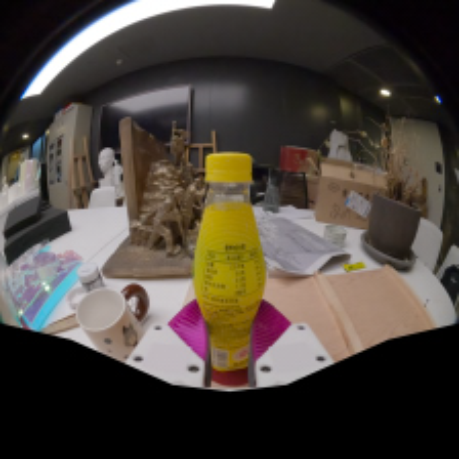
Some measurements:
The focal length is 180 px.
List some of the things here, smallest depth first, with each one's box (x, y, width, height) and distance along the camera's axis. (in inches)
white mug: [76, 285, 74, 76]; 8.1 in
small glass jar: [78, 262, 27, 29]; 11.0 in
bronze sculpture: [102, 119, 103, 160]; 19.2 in
small glass jar: [324, 225, 22, 23]; 20.2 in
cardboard box: [316, 160, 71, 70]; 26.1 in
red box: [279, 145, 37, 27]; 72.2 in
white mannequin head: [98, 148, 17, 28]; 73.7 in

